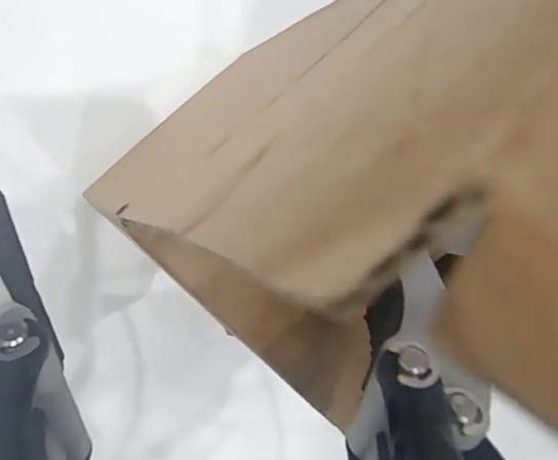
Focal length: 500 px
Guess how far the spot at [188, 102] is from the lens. about 17.2 cm
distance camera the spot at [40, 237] about 15.7 cm
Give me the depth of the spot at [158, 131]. about 16.5 cm
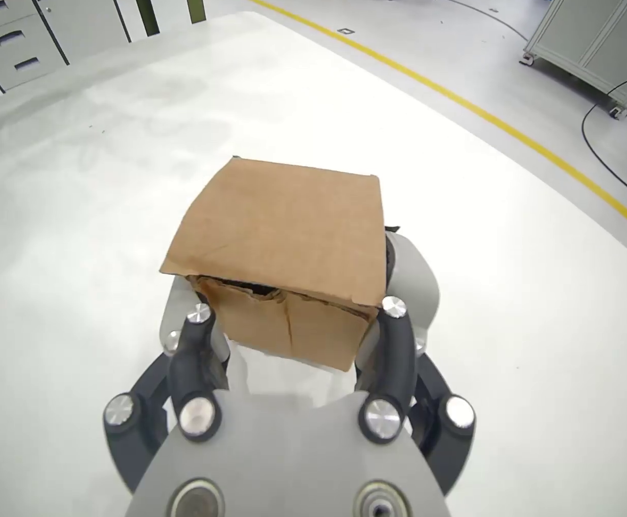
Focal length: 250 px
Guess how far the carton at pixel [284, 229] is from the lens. about 9.2 cm
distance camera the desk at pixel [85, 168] about 22.3 cm
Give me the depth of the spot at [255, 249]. about 8.7 cm
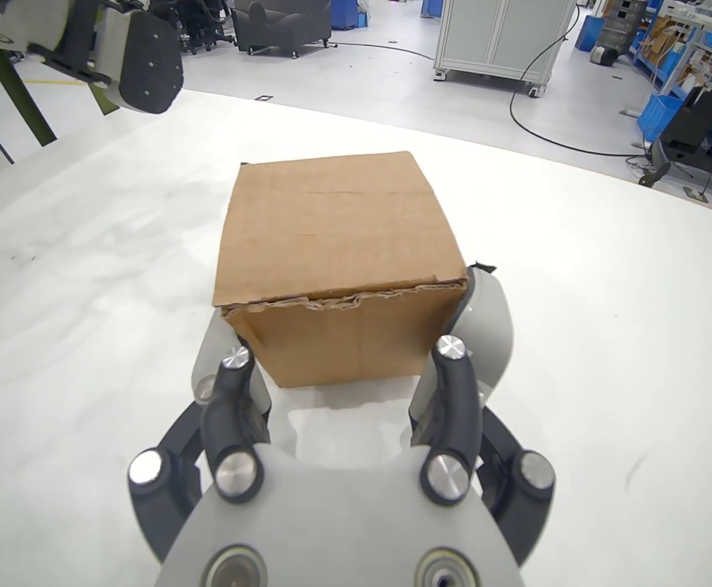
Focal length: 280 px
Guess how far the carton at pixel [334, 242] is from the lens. about 9.7 cm
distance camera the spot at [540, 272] about 20.7 cm
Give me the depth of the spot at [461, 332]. about 8.4 cm
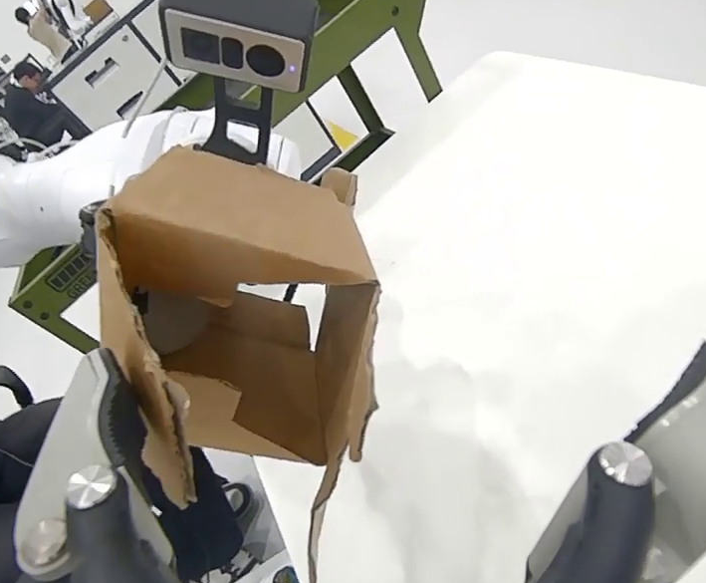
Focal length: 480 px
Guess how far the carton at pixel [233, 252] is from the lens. about 15.3 cm
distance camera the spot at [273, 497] about 46.1 cm
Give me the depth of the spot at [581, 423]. about 34.1 cm
